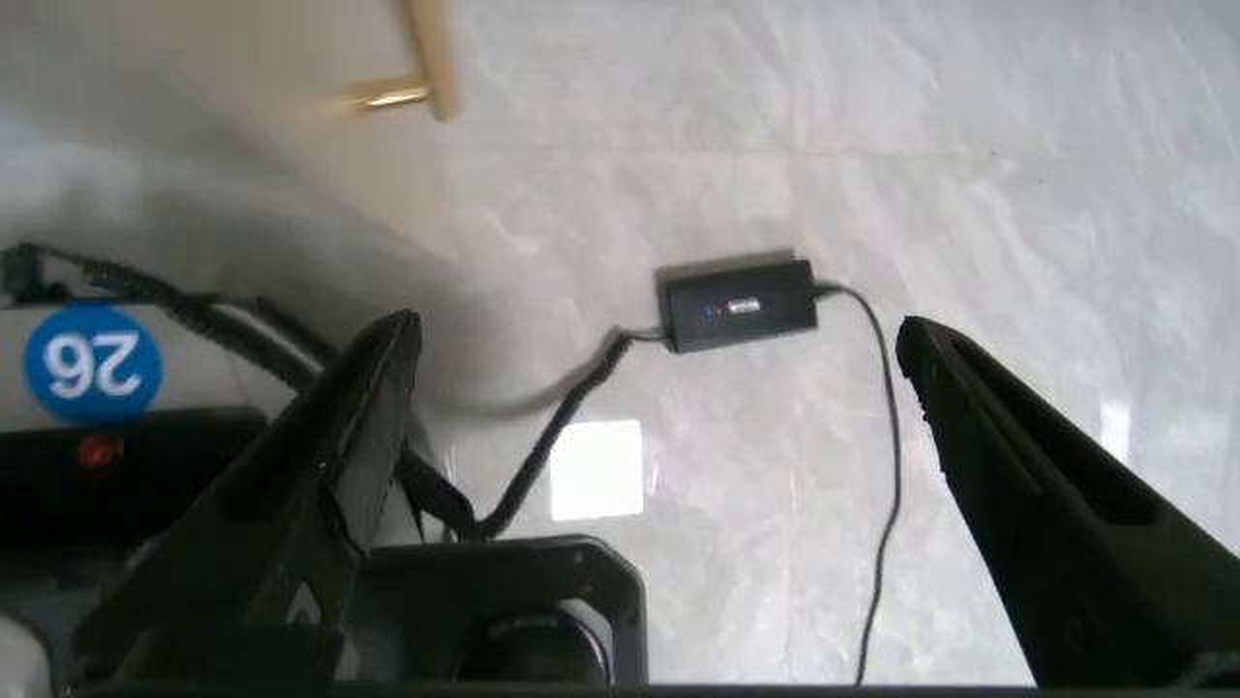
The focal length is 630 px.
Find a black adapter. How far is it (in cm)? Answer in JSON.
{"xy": [746, 303], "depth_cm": 82.0}
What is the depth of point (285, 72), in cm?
73.7
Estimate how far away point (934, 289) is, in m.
0.928
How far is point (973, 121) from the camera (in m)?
0.911
